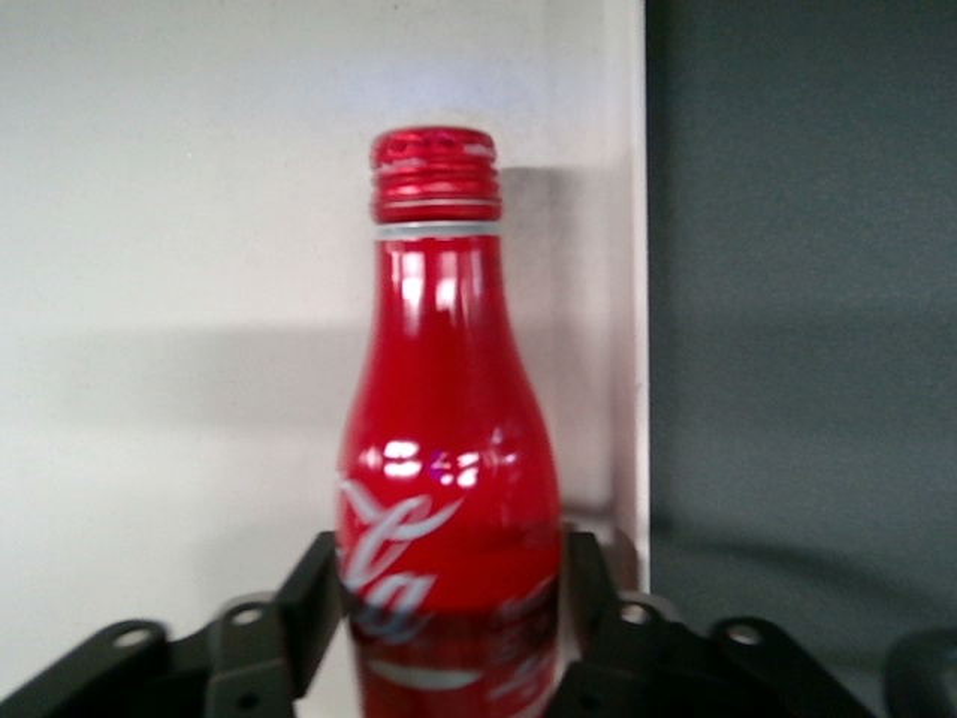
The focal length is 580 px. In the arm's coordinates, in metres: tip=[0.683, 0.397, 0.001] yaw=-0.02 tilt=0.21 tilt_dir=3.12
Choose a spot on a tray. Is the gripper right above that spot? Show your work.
Tray: pixel (180, 226)
Spot straight below the gripper: (449, 557)
Error right in the image ~ -0.094 m
Error up in the image ~ 0.093 m
Image right, in the arm's axes = (cos(yaw), sin(yaw)) = (cos(-0.02), sin(-0.02)) = (1.000, -0.020)
Image up, in the arm's axes = (-sin(yaw), cos(yaw)) = (0.020, 1.000)
Move = error right * image right + error up * image up = -0.094 * (1.000, -0.020) + 0.093 * (0.020, 1.000) = (-0.092, 0.095) m
Goal = tip + move = (0.683, 0.397) + (-0.092, 0.095) = (0.591, 0.492) m
Distance to move = sqrt((-0.092)**2 + 0.095**2) = 0.132 m
Lined up (within 0.02 m)? 0.132 >= 0.02, so no
